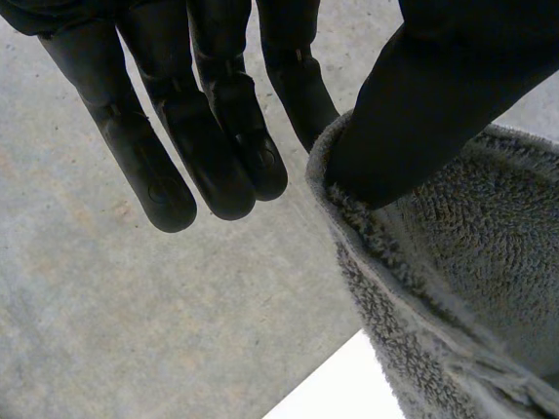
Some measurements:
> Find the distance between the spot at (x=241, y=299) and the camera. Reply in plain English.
The image puts the spot at (x=241, y=299) at a depth of 637 mm.
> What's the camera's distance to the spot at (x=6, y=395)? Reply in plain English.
The camera is separated from the spot at (x=6, y=395) by 554 mm.
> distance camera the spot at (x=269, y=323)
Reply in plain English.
The camera is separated from the spot at (x=269, y=323) by 640 mm.
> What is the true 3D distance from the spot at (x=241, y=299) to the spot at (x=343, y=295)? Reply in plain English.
In the real scene, the spot at (x=241, y=299) and the spot at (x=343, y=295) are separated by 180 mm, point to point.
